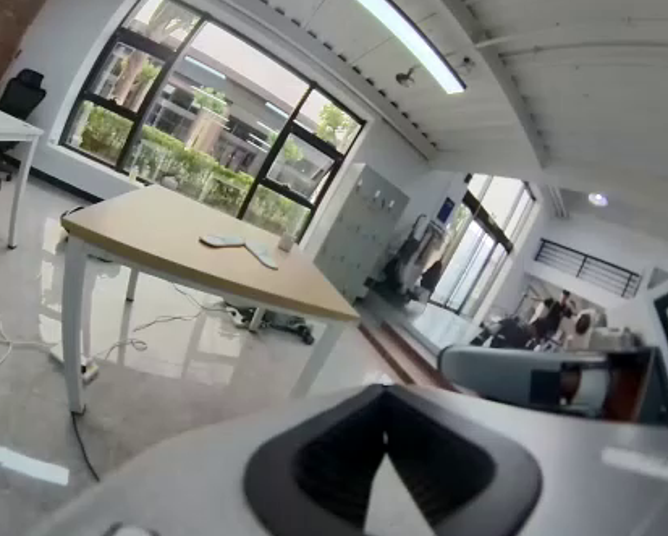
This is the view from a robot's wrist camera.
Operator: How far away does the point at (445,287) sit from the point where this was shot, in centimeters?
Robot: 505.1 cm
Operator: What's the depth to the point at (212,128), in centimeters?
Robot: 269.5 cm
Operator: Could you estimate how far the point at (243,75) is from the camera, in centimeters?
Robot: 252.3 cm
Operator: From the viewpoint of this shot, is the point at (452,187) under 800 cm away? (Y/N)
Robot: Y
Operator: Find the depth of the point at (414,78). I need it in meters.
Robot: 2.116 m
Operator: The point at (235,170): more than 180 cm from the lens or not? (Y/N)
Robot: Y
